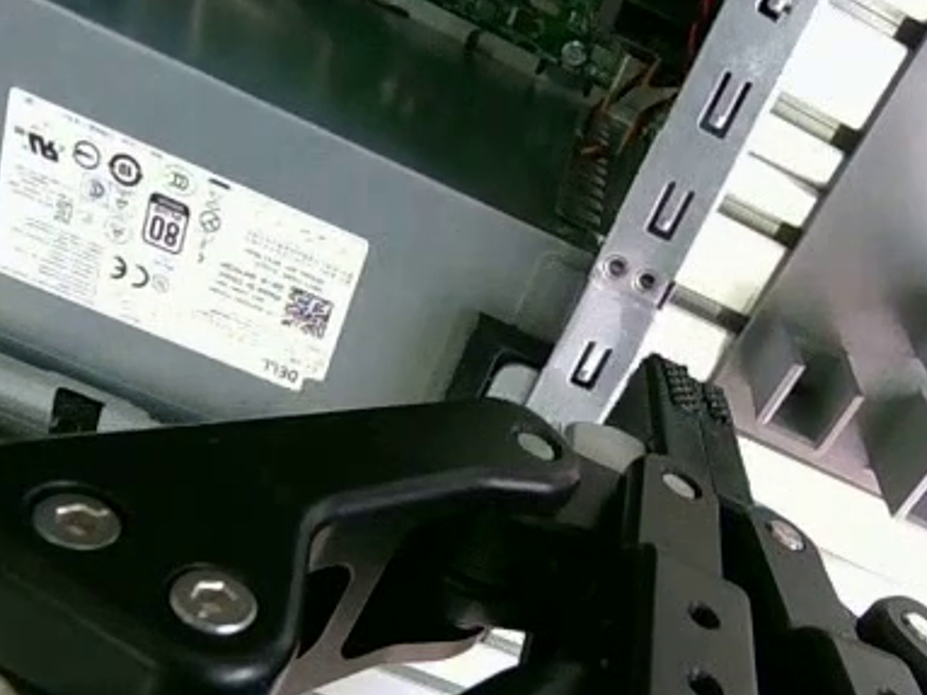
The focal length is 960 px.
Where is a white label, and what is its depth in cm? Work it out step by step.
Location: (119, 228)
Opposite edges: (1, 177), (343, 318)
Size in pixels = sqrt((343 - 1)^2 + (318 - 177)^2) = 370 px
Physical size: about 7.7 cm
Depth = focal length * physical size / size in pixels = 960 * 7.7 / 370 = 20.0 cm
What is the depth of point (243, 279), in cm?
21.3
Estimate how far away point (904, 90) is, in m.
0.330
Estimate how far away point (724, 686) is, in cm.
8.4
